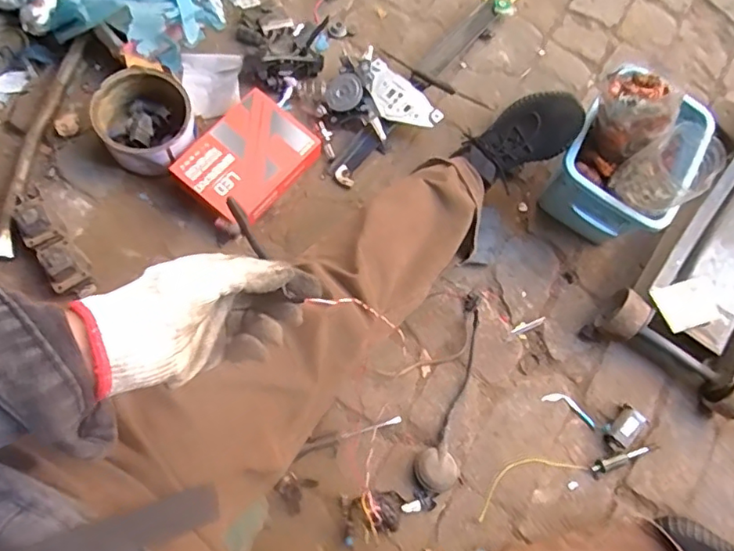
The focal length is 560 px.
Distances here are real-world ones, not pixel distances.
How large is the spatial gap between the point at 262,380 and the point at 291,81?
2.116 feet

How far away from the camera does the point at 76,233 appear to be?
36.50 inches

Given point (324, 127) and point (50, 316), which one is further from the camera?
point (324, 127)

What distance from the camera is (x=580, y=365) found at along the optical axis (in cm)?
95.0

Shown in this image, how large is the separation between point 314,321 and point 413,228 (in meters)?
0.252

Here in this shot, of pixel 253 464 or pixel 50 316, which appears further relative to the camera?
pixel 253 464

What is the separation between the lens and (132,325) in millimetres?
349

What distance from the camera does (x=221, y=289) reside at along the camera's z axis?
0.375m

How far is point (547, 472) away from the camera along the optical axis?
2.935 feet

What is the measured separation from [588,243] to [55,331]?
89.8cm

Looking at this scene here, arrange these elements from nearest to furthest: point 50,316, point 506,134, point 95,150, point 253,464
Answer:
point 50,316 < point 253,464 < point 506,134 < point 95,150

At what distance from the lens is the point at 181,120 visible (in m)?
0.955

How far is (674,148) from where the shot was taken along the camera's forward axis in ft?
3.051

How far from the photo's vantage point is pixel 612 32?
1.145 m

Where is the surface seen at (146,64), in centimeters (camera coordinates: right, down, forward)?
(-38.3, -36.7, 98.2)

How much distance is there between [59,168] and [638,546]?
42.45 inches

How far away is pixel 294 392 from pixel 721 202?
30.98 inches

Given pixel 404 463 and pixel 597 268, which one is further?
pixel 597 268

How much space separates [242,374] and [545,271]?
630mm

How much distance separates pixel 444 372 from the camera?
0.927m

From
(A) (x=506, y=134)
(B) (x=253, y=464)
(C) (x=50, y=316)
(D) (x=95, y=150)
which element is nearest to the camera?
(C) (x=50, y=316)

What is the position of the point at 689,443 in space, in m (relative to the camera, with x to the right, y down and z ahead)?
(0.525, 0.274, 0.919)

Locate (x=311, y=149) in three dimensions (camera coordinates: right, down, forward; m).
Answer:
(-0.094, -0.214, 0.961)
